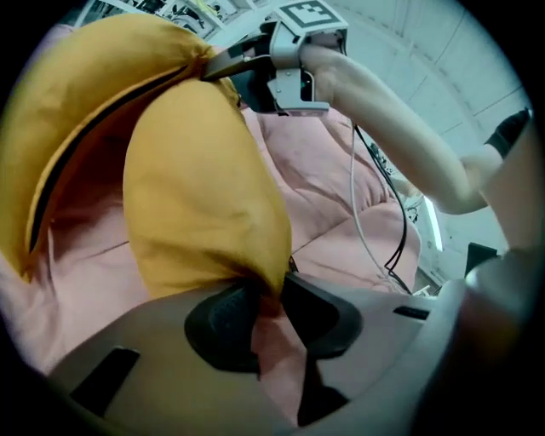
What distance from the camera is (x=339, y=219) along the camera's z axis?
0.236m

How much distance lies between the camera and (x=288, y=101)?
0.387 feet

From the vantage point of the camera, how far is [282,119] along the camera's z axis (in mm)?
247

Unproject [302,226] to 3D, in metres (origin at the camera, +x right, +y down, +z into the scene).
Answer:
(0.056, 0.021, 0.224)

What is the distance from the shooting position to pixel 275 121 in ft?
0.818

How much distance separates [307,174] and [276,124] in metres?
0.135

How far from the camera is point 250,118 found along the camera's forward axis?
259 mm

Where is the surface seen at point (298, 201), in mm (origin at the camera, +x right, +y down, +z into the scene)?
(50, -25, 235)

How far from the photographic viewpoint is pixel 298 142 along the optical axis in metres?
0.244

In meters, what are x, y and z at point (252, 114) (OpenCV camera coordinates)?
(-0.045, -0.239, 0.260)

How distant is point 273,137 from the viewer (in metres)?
0.254

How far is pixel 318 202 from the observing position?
23.6cm

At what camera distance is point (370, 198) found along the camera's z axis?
24.6cm
